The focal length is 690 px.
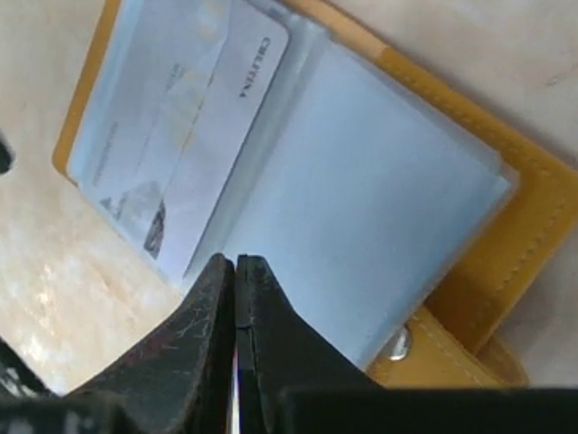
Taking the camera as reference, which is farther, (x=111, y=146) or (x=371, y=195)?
(x=111, y=146)

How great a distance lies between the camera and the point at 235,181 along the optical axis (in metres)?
0.195

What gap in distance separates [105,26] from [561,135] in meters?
0.154

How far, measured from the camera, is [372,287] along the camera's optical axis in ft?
0.519

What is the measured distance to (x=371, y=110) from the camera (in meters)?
0.162

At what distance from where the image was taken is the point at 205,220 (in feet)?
0.666

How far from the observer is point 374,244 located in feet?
0.524

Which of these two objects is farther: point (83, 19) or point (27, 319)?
point (27, 319)

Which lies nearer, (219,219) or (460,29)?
(460,29)

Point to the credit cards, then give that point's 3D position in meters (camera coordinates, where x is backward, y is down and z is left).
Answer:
(197, 125), at (-0.198, -0.027, 0.027)

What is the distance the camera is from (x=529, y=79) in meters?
0.151

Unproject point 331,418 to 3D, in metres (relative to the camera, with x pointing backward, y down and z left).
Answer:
(-0.034, 0.010, -0.002)

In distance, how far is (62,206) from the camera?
0.264 meters

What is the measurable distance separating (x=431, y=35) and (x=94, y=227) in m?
0.148

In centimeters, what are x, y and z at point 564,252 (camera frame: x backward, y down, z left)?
(-15.2, 0.8, -6.0)

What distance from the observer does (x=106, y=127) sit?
22.3cm

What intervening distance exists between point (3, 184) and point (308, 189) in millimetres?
169

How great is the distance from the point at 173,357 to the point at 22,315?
22.9 cm
